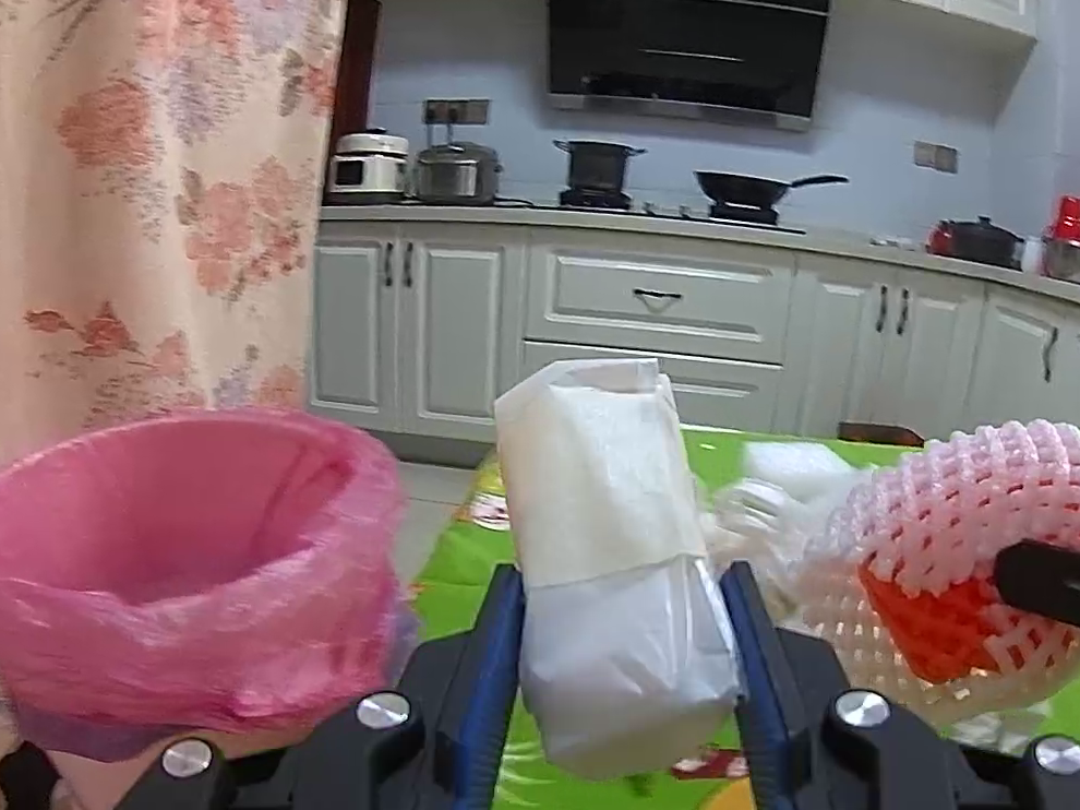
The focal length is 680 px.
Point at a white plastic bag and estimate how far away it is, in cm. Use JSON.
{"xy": [630, 648], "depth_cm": 10.1}
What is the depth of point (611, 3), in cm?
183.5
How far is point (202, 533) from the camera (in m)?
0.377
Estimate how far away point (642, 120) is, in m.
2.178
